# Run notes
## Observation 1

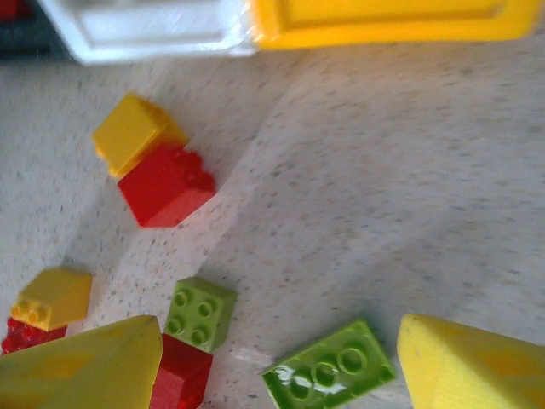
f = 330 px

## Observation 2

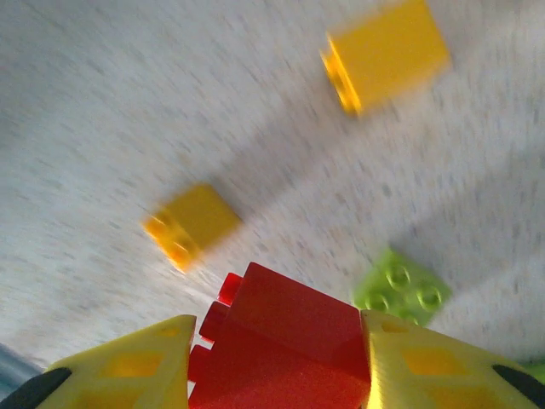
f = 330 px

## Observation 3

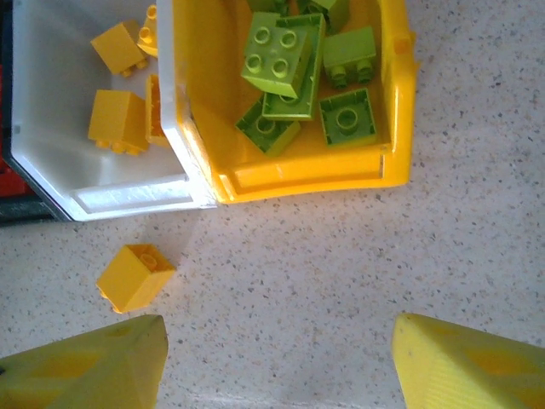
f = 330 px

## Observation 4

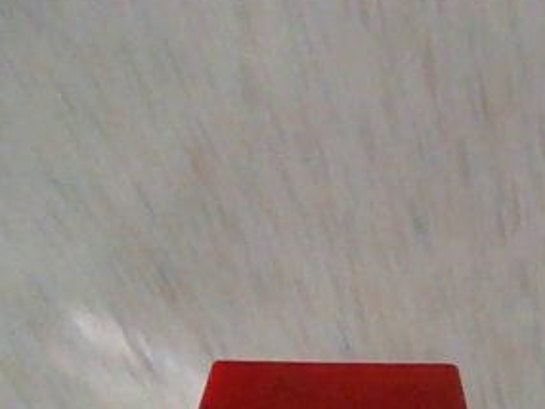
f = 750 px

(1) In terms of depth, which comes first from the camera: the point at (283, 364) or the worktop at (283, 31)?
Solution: point at (283, 364)
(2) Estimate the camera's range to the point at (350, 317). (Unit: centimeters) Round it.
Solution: 19
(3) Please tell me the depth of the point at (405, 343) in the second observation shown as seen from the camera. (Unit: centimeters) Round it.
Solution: 7
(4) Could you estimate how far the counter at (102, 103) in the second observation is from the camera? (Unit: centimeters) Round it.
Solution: 19
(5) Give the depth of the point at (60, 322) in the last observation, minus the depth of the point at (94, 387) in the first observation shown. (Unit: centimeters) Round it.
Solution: 15
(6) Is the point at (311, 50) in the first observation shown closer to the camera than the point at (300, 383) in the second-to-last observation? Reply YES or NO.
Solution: YES
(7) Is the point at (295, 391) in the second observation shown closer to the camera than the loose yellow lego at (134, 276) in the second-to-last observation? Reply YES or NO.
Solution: YES
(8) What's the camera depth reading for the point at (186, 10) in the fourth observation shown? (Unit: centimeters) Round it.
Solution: 20
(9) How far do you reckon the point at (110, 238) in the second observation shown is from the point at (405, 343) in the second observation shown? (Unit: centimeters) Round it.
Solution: 18
